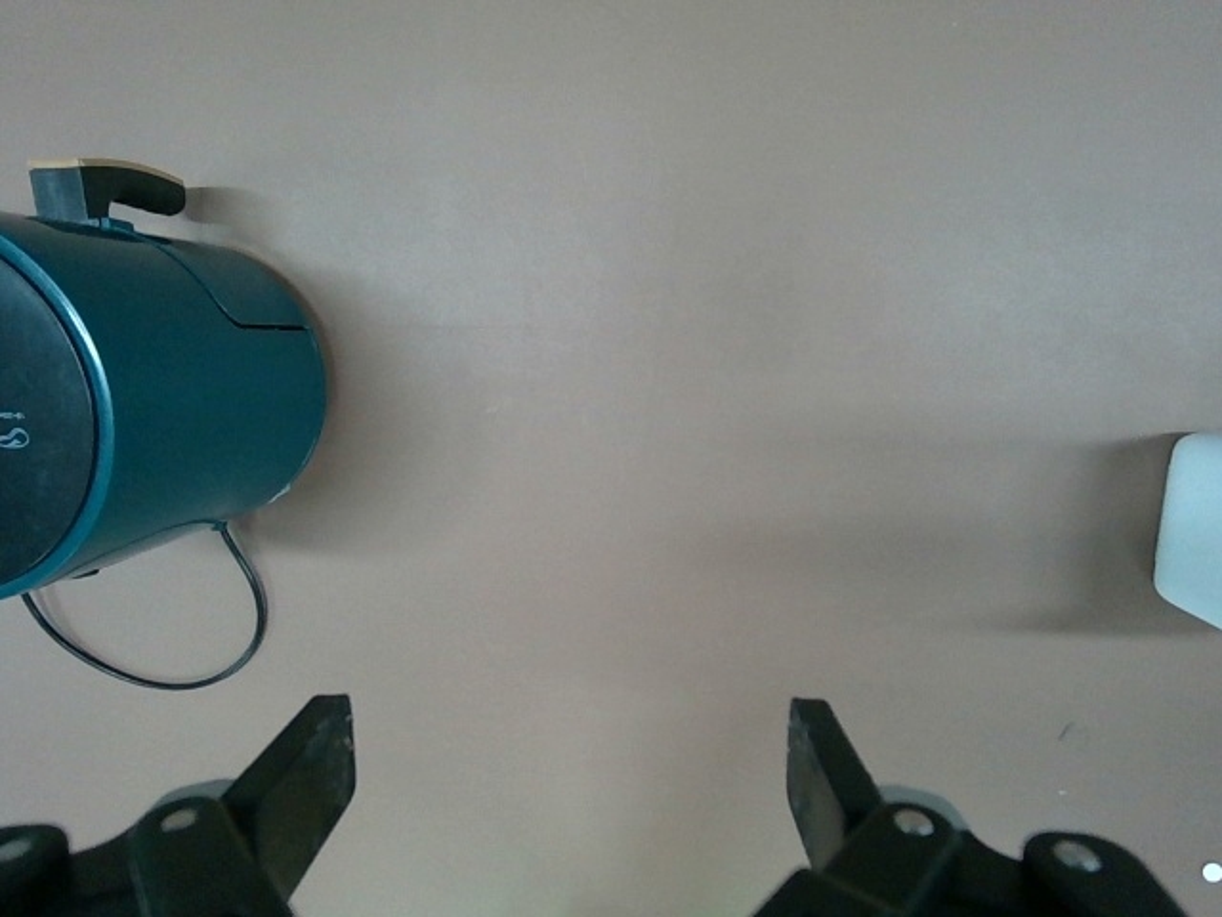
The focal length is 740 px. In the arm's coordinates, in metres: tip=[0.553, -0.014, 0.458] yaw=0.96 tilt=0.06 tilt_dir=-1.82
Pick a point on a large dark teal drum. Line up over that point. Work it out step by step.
Large dark teal drum: pixel (163, 383)
Going straight down, the gripper lands at: (635, 480)
Gap right in the image ≈ -0.262 m
Gap up in the image ≈ 0.086 m
Image right, in the arm's axes = (cos(yaw), sin(yaw)) = (cos(0.96), sin(0.96)) = (0.574, 0.819)
Image up, in the arm's axes = (-sin(yaw), cos(yaw)) = (-0.819, 0.574)
Move = gap right × image right + gap up × image up = -0.262 × (0.574, 0.819) + 0.086 × (-0.819, 0.574) = (-0.221, -0.165) m
Target = tip + move = (0.553, -0.014) + (-0.221, -0.165) = (0.332, -0.179) m
Distance to move = √((-0.221)² + (-0.165)²) = 0.276 m
Lined up before the move (within 0.02 m)? 0.276 ≥ 0.02, so no
